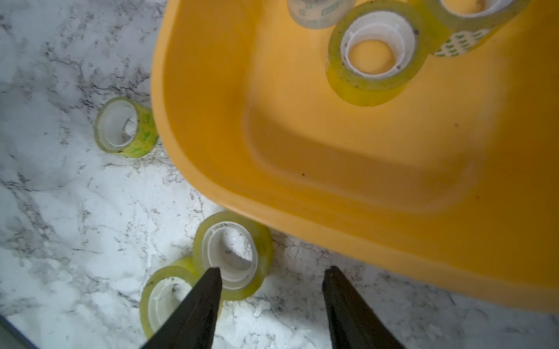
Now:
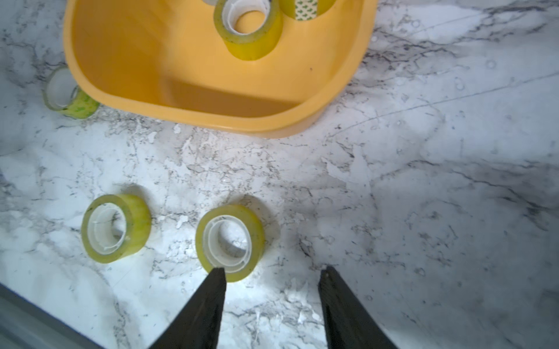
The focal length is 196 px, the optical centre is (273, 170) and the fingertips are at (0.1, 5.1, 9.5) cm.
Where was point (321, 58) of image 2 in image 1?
[476, 113]
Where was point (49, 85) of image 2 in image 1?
[101, 118]
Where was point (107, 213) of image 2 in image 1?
[169, 286]
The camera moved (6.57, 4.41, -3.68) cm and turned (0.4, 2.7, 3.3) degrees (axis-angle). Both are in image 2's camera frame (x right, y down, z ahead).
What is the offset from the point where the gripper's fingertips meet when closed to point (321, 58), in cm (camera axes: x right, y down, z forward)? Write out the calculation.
In image 1: (476, 113)
Lens distortion: small
Without the rotation = (476, 113) rotated by (-0.4, -2.7, -3.3) degrees = (454, 106)
Parallax in x = 454 - 321 = 133 px
Pixels from centre = 454 - 273 = 181 px
Depth = (focal length * move right - pixels from centre * move ahead) / parallax = (196 * 6.57 - 181 * (-3.68)) / 133 = (1287.72 - (-666.08)) / 133 = 1953.8 / 133 = 14.7 cm
Right of the camera: about 3.6 cm
Down from the camera: about -7.9 cm
From the fingertips = (right, down, depth) - fingertips = (3.6, -7.9, 14.7) - (0.1, 5.1, 9.5) = (3.5, -13.0, 5.2) cm
Would closing now pinch that exact spot? no
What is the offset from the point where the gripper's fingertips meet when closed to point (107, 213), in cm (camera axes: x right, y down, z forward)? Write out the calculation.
In image 1: (169, 286)
Lens distortion: small
Without the rotation = (169, 286) rotated by (-0.4, -2.7, -3.3) degrees = (164, 297)
Parallax in y = 297 - 213 = 84 px
Pixels from centre = 297 - 170 = 127 px
Depth = (focal length * move down - pixels from centre * move ahead) / parallax = (196 * 4.41 - 127 * (-3.68)) / 84 = (864.36 - (-467.36)) / 84 = 1331.72 / 84 = 15.9 cm
Right of the camera: about -13.5 cm
Down from the camera: about 3.2 cm
From the fingertips = (right, down, depth) - fingertips = (-13.5, 3.2, 15.9) - (0.1, 5.1, 9.5) = (-13.6, -1.9, 6.4) cm
Would closing now pinch that exact spot? no
